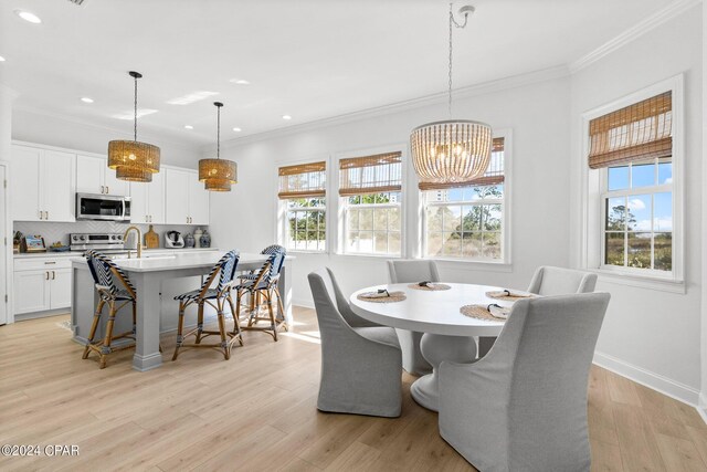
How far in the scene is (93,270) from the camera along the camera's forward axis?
121 inches

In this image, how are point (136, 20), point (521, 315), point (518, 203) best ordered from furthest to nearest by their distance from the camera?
point (518, 203)
point (136, 20)
point (521, 315)

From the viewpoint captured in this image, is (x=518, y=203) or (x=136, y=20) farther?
(x=518, y=203)

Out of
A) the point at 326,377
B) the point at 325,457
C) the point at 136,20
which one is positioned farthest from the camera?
the point at 136,20

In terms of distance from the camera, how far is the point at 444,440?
6.24 ft

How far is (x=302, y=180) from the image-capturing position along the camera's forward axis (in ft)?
17.7

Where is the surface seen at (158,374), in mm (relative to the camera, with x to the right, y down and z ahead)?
(-1559, 1104, 2797)

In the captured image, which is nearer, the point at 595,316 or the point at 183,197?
the point at 595,316

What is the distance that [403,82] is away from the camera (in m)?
3.79

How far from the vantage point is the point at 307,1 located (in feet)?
8.13

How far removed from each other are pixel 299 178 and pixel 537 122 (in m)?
3.31

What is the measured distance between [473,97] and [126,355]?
4375 mm

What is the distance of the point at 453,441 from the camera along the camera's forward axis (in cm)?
182

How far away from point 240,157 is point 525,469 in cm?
588

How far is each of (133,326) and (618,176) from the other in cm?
472

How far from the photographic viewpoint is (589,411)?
7.43ft

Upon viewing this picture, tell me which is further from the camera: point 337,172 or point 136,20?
point 337,172

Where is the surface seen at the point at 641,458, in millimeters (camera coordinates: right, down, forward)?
(1474, 1137, 1791)

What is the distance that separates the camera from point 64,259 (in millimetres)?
4660

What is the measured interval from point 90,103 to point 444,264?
4881 millimetres

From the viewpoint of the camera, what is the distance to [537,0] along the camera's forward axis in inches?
96.7

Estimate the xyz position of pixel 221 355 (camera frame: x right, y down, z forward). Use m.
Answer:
(-1.23, 1.11, 3.25)

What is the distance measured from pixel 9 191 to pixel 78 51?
2210 mm
